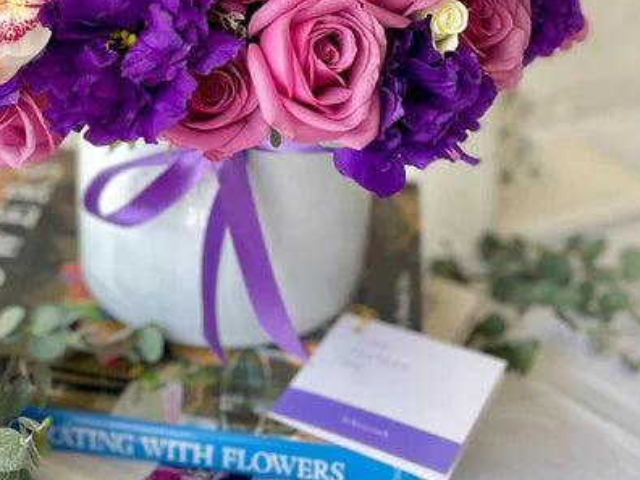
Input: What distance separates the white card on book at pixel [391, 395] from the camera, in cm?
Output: Around 80.3 cm.
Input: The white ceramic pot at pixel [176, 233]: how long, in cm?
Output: About 14.0 cm.
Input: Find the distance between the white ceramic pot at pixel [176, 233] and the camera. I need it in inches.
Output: Depth: 32.3 in.
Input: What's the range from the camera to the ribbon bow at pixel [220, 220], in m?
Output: Looks like 0.799 m.
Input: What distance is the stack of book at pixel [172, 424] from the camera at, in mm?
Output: Maybe 793 mm.
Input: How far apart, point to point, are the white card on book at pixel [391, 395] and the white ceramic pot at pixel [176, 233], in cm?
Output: Around 12.7 cm, point to point.
